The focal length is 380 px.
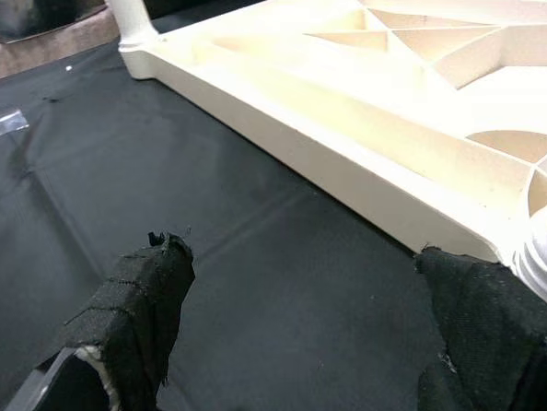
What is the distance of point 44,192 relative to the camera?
0.917 feet

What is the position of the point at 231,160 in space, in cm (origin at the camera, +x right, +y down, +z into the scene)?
(-3.0, -3.2, 27.0)

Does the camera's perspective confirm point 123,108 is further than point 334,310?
Yes

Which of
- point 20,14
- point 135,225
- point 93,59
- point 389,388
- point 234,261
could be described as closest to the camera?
point 389,388

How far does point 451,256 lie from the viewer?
0.091 m

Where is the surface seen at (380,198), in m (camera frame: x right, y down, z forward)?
(0.050, -0.003, 0.176)

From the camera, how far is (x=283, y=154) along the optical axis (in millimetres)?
241

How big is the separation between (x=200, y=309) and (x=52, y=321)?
0.242 feet

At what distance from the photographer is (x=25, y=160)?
0.325m

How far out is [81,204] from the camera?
0.259 meters

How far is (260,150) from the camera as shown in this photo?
271 millimetres

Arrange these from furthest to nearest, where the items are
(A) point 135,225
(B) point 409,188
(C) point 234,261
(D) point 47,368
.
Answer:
(A) point 135,225, (C) point 234,261, (B) point 409,188, (D) point 47,368

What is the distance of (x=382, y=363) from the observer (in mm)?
138

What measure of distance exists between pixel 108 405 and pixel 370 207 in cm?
15.0

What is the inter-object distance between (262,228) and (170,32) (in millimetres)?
322

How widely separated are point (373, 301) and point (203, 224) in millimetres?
107

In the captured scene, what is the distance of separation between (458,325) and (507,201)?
90 mm

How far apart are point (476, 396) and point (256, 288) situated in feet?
0.372

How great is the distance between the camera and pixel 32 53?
2.656 feet

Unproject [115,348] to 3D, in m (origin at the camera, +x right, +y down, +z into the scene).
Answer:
(-0.026, 0.024, 0.064)

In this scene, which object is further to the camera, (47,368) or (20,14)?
(20,14)

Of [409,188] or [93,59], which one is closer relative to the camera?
[409,188]

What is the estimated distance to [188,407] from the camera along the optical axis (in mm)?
139
